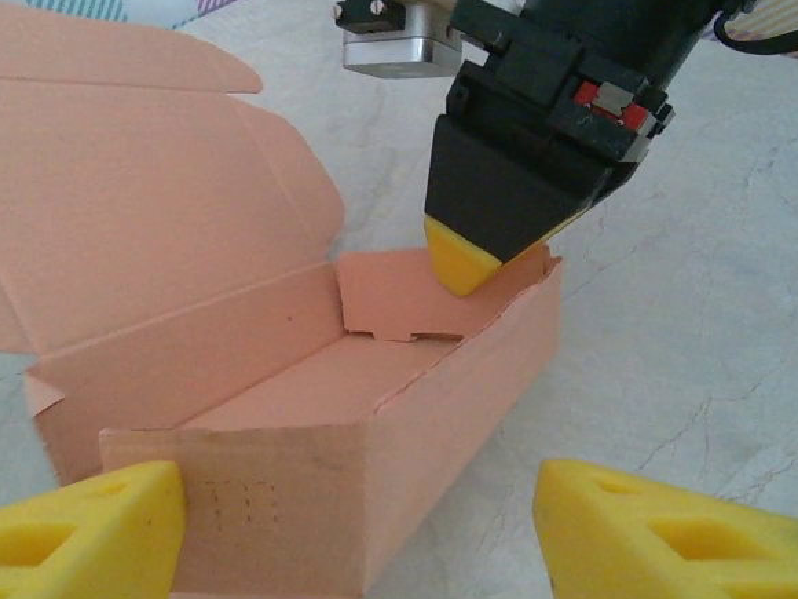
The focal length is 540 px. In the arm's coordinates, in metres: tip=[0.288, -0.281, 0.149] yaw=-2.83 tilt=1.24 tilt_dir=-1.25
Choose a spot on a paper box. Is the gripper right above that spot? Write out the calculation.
Paper box: pixel (336, 380)
Spot straight below the gripper: (358, 490)
Offset right in the image: about -0.011 m
Offset up in the image: about 0.084 m
Image right, in the arm's axes = (cos(yaw), sin(yaw)) = (cos(-2.83), sin(-2.83)) = (-0.952, -0.307)
Image up, in the arm's axes = (-sin(yaw), cos(yaw)) = (0.307, -0.952)
Move = offset right * image right + offset up * image up = -0.011 * (-0.952, -0.307) + 0.084 * (0.307, -0.952) = (0.036, -0.077) m
Goal = tip + move = (0.288, -0.281) + (0.036, -0.077) = (0.324, -0.358) m
Length of the move = sqrt(0.036^2 + (-0.077)^2) = 0.085 m
Lined up (within 0.02 m)? 0.085 >= 0.02, so no
